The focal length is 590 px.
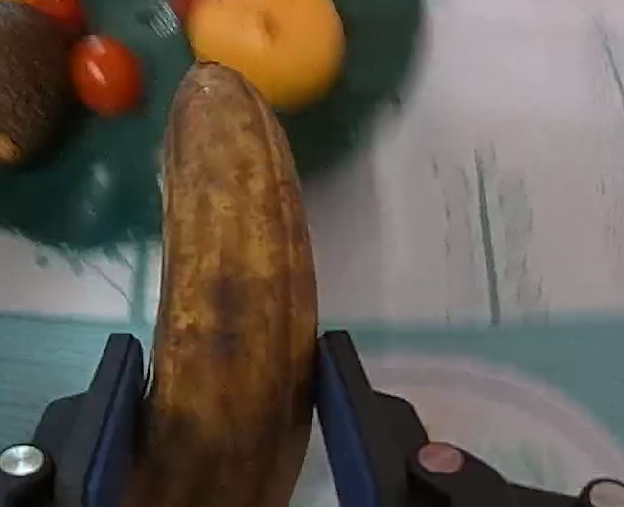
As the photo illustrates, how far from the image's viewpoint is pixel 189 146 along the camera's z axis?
12.2cm

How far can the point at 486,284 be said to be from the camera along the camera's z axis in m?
0.20

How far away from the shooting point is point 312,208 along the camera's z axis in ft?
0.71

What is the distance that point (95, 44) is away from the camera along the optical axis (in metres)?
0.21

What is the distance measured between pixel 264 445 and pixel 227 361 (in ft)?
0.06

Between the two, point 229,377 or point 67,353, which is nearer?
point 229,377

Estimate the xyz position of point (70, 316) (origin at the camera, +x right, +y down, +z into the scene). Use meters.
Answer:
(-0.088, 0.025, 0.202)

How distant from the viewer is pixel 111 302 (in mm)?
204

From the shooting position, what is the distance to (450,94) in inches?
9.22

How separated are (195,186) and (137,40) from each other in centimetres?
15.6

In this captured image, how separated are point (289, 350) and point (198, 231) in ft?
0.10

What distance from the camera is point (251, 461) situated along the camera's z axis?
10.4 centimetres

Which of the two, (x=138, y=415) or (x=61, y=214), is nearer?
(x=138, y=415)

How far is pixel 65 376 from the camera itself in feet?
0.64

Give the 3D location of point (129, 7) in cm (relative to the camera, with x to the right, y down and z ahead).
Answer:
(-8.4, -11.6, 24.8)

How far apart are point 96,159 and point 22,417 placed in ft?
0.35

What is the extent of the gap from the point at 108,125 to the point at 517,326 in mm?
177

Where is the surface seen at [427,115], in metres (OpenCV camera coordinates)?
(0.048, -0.055, 0.231)

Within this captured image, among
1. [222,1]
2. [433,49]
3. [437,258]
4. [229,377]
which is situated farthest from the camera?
[433,49]

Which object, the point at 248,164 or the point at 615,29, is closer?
the point at 248,164

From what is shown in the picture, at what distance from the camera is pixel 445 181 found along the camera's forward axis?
220mm

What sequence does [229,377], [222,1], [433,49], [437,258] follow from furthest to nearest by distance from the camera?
[433,49] > [437,258] > [222,1] > [229,377]

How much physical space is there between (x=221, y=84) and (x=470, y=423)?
0.445 feet
